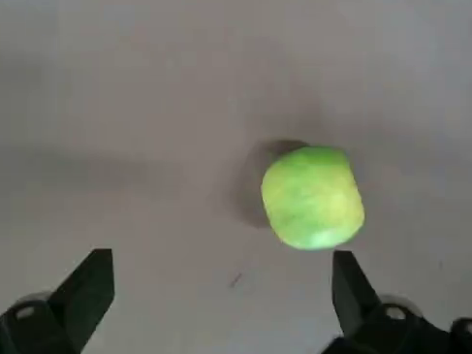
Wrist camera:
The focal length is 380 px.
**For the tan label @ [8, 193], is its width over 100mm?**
This photo doesn't show any tan label.

